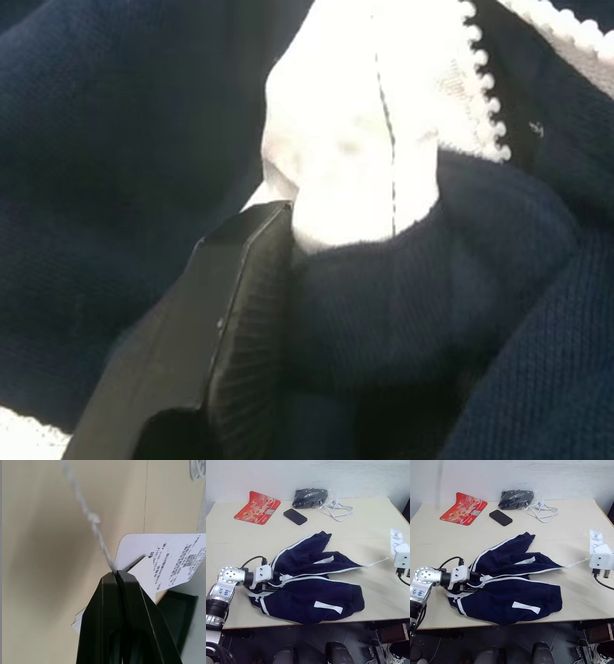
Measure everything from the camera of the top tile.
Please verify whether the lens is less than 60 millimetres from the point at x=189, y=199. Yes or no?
No.
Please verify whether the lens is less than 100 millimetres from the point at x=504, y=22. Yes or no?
Yes.
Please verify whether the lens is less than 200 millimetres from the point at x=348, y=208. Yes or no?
Yes.
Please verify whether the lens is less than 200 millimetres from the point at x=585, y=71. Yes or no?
Yes.
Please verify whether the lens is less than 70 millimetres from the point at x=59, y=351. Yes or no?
No.
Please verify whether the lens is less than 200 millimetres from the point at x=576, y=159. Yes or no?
Yes.
